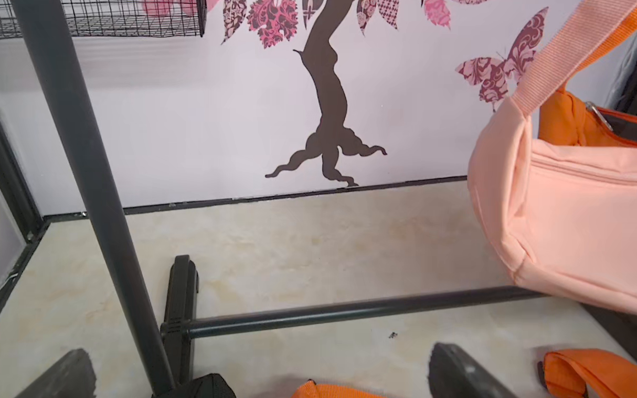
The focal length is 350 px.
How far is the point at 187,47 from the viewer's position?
0.526 metres

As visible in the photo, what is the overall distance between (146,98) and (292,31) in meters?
0.268

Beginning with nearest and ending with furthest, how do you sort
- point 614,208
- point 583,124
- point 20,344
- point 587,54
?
point 587,54 → point 614,208 → point 583,124 → point 20,344

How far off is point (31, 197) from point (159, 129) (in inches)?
10.41

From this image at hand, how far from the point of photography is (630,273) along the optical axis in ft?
0.898

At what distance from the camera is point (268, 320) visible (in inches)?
18.32

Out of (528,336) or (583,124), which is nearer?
(583,124)

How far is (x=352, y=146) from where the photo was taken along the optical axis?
725 millimetres

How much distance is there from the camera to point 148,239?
56.4 centimetres

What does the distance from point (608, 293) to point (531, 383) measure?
9.81 inches

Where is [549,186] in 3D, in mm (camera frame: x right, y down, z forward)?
(182, -11, 324)

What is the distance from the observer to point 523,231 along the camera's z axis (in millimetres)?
288

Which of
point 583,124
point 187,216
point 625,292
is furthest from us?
point 187,216

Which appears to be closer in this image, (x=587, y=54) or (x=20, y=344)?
(x=587, y=54)

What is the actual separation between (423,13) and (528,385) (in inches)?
20.65

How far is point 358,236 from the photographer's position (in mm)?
622

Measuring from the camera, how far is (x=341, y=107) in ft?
2.209

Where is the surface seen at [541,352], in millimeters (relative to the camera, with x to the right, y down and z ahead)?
(262, 173, 499)

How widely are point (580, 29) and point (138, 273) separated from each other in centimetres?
33.3

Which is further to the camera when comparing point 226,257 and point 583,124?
point 226,257

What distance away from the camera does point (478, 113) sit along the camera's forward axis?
0.779 meters

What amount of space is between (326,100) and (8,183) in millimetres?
572

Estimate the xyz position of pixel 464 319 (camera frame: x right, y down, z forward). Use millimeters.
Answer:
(185, 146, 520)
